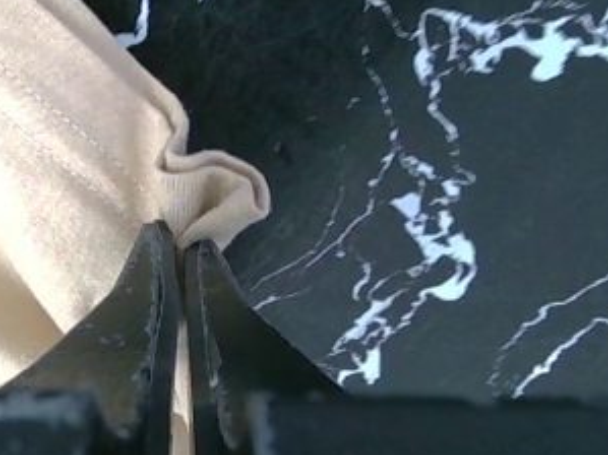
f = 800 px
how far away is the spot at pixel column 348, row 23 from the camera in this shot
17.2 cm
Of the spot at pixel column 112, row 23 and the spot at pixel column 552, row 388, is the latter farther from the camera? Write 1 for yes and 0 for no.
1
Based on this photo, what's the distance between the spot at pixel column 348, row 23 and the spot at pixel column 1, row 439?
15.0 cm
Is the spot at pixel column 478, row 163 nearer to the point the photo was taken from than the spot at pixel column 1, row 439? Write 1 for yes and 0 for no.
0
